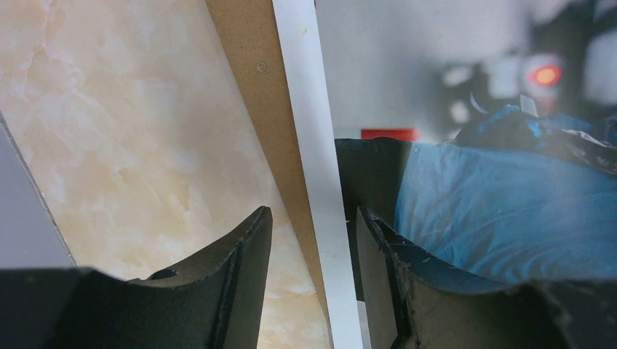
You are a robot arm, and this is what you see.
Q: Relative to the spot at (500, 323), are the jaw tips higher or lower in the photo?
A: Higher
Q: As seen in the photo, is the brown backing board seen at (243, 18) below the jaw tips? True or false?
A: False
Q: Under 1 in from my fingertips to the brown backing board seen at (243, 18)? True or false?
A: False
